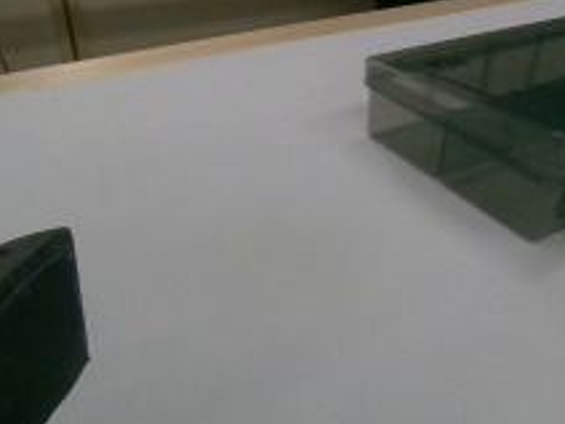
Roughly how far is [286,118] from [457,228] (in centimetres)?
14.2

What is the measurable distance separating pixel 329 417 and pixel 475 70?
26.4 centimetres

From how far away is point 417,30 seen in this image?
0.518 metres

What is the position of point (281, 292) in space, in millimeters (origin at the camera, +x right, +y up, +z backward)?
(0, -32, -233)

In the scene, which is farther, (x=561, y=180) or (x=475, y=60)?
(x=475, y=60)

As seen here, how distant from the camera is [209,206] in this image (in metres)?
0.284

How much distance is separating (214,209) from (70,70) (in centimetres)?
27.9

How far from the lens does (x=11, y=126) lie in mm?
352

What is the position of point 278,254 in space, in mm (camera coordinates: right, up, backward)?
(-2, -19, -254)

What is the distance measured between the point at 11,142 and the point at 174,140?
9.2 cm

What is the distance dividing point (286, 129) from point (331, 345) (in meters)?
0.175

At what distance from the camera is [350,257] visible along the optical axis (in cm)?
25.2

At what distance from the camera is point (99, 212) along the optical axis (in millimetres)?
281

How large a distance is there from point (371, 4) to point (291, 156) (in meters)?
1.881

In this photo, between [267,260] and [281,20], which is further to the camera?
[281,20]

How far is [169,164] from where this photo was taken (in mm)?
319

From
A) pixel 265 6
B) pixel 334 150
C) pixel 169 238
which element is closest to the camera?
pixel 169 238

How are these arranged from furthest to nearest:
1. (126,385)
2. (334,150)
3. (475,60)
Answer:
(475,60) → (334,150) → (126,385)

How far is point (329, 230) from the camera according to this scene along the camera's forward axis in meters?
0.268

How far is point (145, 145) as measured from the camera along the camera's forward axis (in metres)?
0.336

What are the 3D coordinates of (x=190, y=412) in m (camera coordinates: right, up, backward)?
(-0.029, -0.064, -0.187)

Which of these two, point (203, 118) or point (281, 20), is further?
point (281, 20)

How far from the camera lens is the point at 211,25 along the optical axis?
170.3 centimetres
